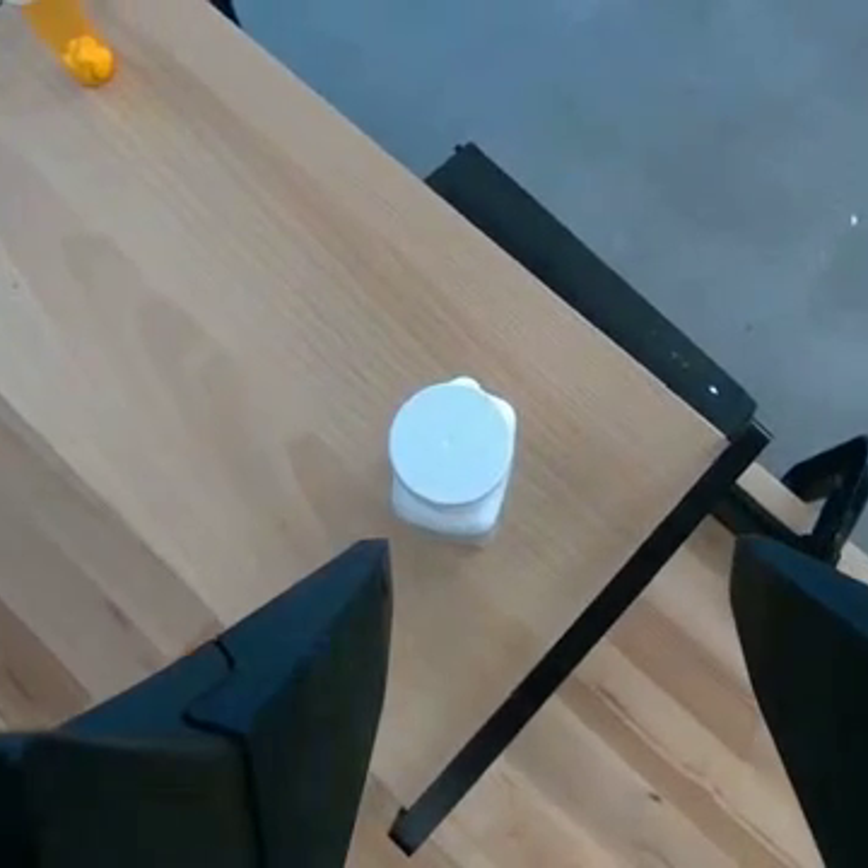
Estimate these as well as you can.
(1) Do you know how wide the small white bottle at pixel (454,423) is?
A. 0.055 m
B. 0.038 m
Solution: B.
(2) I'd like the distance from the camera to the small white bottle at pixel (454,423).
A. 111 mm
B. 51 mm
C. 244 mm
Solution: C.
